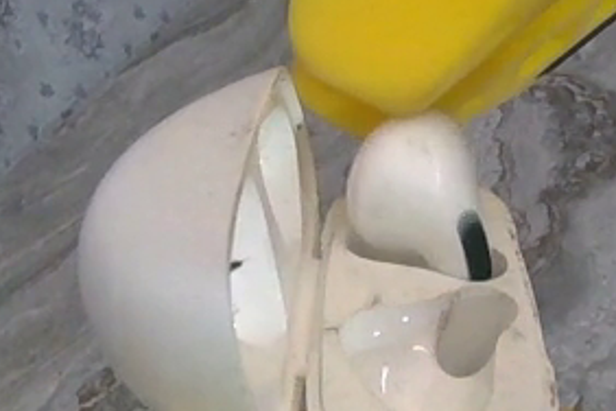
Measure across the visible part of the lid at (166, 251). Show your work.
True span ≈ 1.9 cm
Edge pixels: (79, 244), (312, 265)
Span in the image = √((312 - 79)² + (265 - 244)²) = 234 px
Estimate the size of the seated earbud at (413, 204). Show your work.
True span ≈ 1.4 cm
Edge pixels: (399, 121), (424, 263)
Span in the image = √((424 - 399)² + (263 - 121)²) = 144 px
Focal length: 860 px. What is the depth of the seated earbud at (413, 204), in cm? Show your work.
Distance from the camera = focal length × true span / span in the image = 860 × 1.4 / 144 = 8.4 cm
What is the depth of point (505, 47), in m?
0.095
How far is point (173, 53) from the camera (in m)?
0.685
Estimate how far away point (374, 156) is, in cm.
8.2
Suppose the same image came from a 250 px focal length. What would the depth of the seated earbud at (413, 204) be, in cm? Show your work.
Distance from the camera = focal length × true span / span in the image = 250 × 1.4 / 144 = 2.4 cm
